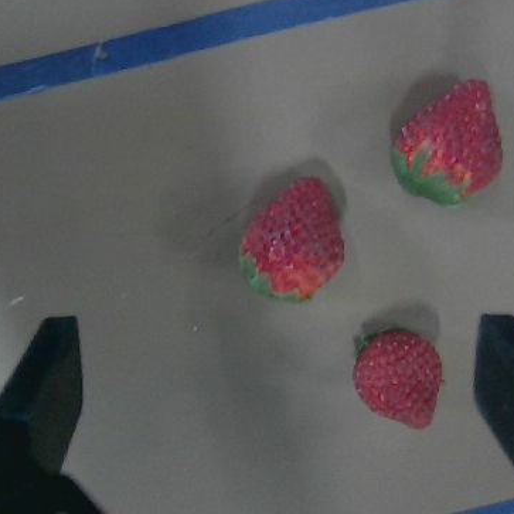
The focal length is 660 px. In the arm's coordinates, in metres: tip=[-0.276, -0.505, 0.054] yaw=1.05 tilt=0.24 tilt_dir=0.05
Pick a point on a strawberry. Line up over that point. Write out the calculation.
Strawberry: pixel (292, 248)
Going straight down, the gripper lands at: (248, 238)
Gap right in the picture ≈ 0.013 m
Gap up in the picture ≈ 0.000 m
Picture right, in the arm's axes = (cos(yaw), sin(yaw)) = (cos(1.05), sin(1.05)) = (0.498, 0.867)
Picture up, in the arm's axes = (-sin(yaw), cos(yaw)) = (-0.867, 0.498)
Move = gap right × picture right + gap up × picture up = 0.013 × (0.498, 0.867) + 0.000 × (-0.867, 0.498) = (0.006, 0.011) m
Target = tip + move = (-0.276, -0.505) + (0.006, 0.011) = (-0.270, -0.494) m
Distance to move = √(0.006² + 0.011²) = 0.013 m
Lined up to begin with (within 0.02 m)? 0.013 < 0.02, so yes
